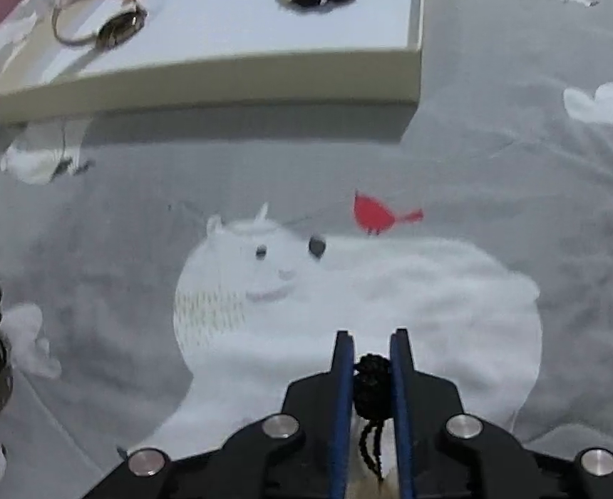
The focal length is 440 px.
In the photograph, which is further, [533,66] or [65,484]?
[533,66]

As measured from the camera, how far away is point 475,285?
0.523 ft

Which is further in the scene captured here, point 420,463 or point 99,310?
point 99,310

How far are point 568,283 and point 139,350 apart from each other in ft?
0.582

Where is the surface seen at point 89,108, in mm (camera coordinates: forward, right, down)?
(258, -148, -90)

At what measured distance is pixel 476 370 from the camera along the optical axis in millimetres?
143

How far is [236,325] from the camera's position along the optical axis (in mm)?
171

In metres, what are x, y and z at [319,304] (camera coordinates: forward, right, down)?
(0.169, 0.005, 0.021)

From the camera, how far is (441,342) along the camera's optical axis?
15.1 cm

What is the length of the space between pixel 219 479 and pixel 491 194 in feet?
0.527

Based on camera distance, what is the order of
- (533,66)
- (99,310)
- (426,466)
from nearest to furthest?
(426,466)
(99,310)
(533,66)

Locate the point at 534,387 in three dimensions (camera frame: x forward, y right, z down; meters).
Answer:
(0.135, 0.079, 0.050)

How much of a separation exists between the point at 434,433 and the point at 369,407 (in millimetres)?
41

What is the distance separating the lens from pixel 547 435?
126mm

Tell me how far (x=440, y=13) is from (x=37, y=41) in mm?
338

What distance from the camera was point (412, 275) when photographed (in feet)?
0.548

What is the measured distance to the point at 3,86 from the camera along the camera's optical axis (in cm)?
28.2

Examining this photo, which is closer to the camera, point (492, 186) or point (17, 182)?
point (492, 186)

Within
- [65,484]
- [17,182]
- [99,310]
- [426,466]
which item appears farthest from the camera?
[17,182]

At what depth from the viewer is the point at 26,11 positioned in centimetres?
45.0

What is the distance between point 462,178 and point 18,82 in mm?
356

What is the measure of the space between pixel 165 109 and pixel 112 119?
4.1 centimetres

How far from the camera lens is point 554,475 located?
2.34 inches
